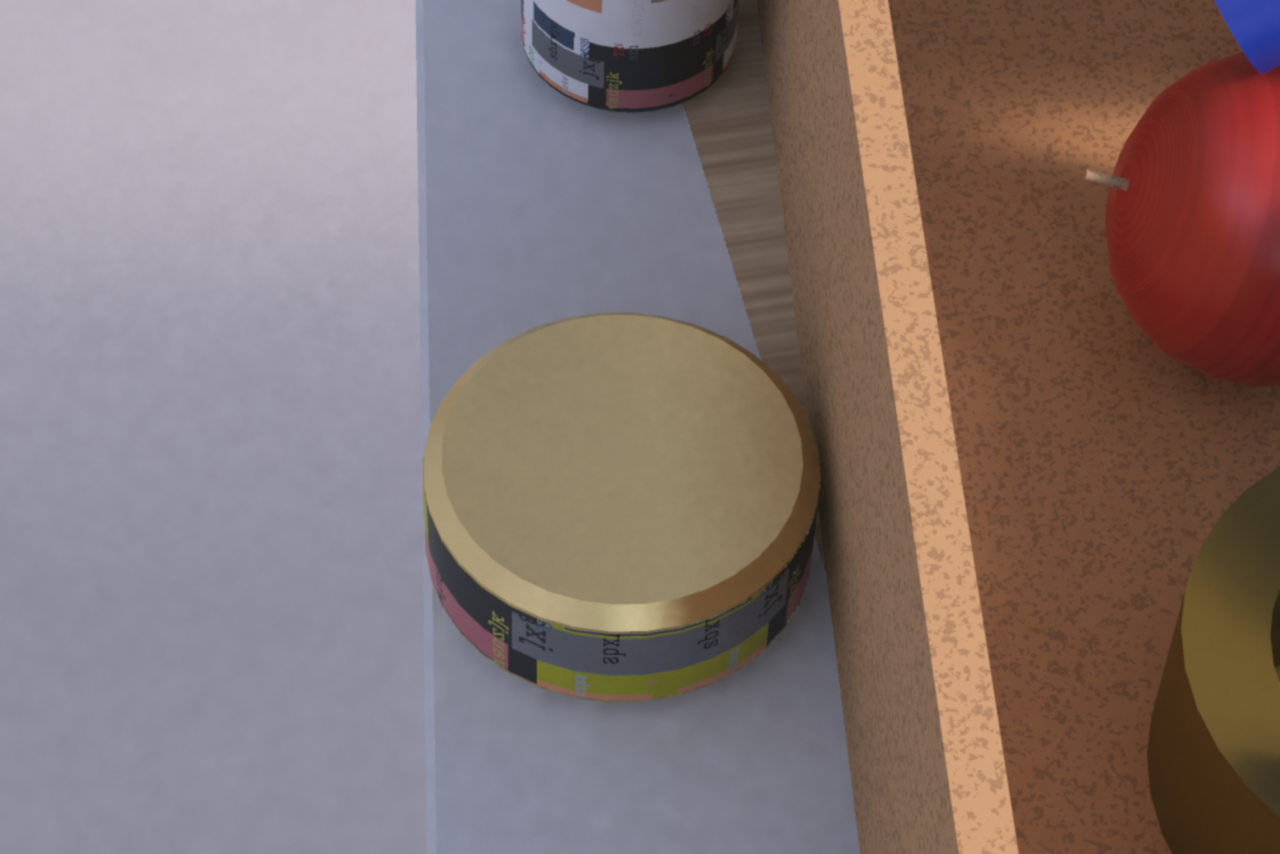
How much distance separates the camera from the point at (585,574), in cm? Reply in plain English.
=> The range from the camera to the point at (585,574) is 71.0 centimetres.
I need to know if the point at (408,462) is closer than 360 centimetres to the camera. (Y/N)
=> Y
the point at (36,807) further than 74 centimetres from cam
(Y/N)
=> Y
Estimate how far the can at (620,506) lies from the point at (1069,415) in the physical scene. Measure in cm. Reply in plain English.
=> A straight line from the point at (1069,415) to the can at (620,506) would be 11.9 centimetres long.
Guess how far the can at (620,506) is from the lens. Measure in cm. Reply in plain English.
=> Looking through the camera, the can at (620,506) is about 72.1 centimetres away.
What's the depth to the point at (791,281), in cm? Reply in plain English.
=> The point at (791,281) has a depth from the camera of 80.3 centimetres.
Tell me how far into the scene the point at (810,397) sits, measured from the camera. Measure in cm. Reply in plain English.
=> In this image, the depth of the point at (810,397) is roughly 77.2 centimetres.
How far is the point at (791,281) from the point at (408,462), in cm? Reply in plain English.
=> As the crow flies, the point at (791,281) to the point at (408,462) is 73.9 centimetres.
